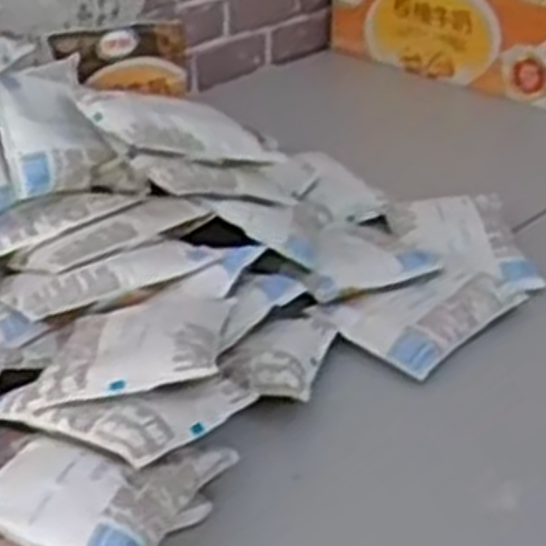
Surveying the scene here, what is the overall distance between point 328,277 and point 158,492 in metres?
0.253

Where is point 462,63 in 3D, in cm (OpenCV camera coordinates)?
(19.6, -21.6, 123.5)

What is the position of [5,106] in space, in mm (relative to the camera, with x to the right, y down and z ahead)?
(-176, -110, 792)

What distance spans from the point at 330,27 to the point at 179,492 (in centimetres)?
81.8

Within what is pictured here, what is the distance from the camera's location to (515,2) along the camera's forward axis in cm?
116.1

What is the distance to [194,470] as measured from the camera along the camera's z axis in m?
0.630

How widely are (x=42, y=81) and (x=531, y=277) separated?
0.369 m

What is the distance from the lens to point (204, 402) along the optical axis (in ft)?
2.098

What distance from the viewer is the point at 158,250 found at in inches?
30.18

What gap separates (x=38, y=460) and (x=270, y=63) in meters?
0.783

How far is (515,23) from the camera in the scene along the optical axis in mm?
1171

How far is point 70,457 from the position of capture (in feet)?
1.976

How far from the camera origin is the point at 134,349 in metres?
0.646

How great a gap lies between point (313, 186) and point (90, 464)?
42.6 cm

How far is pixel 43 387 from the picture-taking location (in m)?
0.643

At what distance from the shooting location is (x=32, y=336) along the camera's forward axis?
751 millimetres

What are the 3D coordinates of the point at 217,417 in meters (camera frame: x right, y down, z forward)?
(-0.029, 0.075, 0.640)

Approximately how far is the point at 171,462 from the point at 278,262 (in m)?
0.241
